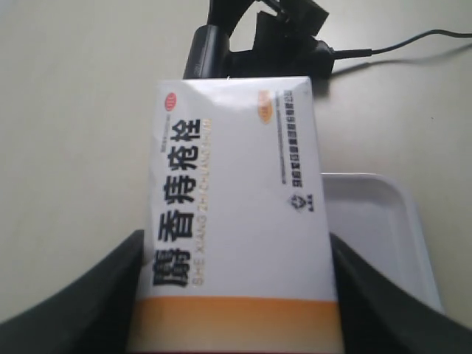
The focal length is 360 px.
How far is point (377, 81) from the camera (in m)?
0.359
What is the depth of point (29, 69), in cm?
46.1
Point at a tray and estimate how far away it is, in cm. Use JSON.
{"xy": [383, 221], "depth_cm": 26.8}
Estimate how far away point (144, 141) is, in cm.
35.2
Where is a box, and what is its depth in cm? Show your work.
Pixel: (237, 214)
Edge pixels: (151, 215), (325, 215)
Span in pixels = 325 − 151 = 174 px
Real span ≈ 4.5 cm
Depth = focal length × real span / span in pixels = 360 × 4.5 / 174 = 9.3 cm
